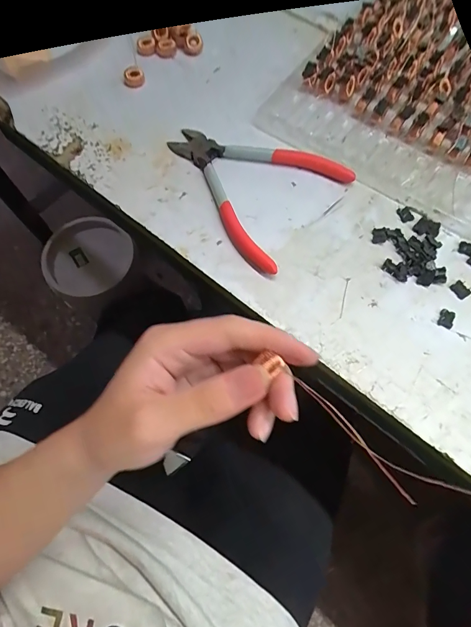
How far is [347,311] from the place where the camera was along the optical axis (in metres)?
0.266

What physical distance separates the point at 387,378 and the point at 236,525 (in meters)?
0.241

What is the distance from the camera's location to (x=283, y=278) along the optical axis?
27.3 cm

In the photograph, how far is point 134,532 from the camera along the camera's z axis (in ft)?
1.158

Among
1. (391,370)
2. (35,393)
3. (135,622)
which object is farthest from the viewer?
(35,393)

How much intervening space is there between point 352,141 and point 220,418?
0.913 feet

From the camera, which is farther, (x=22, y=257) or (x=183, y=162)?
(x=22, y=257)

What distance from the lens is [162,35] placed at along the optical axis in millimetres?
386

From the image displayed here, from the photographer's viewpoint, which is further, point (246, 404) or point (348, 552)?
point (348, 552)

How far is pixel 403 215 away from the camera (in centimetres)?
29.8

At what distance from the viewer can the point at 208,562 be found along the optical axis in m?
0.351

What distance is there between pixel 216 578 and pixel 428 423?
0.823ft

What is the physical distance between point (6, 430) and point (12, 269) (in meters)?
0.878

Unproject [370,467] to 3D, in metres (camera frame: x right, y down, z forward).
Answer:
(0.321, 0.367, 0.879)

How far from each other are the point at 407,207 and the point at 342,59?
0.165 metres

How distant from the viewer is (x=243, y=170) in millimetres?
314

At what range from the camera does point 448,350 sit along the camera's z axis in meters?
0.258

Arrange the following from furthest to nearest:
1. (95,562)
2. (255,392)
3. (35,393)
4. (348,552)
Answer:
(348,552) > (35,393) > (95,562) > (255,392)

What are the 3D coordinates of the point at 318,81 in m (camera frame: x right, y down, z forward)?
(0.077, -0.217, 0.344)

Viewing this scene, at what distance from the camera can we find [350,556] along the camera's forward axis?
84.0 centimetres

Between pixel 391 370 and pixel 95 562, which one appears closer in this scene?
pixel 391 370

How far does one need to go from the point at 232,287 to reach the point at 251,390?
11.4cm

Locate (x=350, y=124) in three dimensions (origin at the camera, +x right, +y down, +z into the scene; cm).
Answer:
(10.4, -17.2, 33.5)
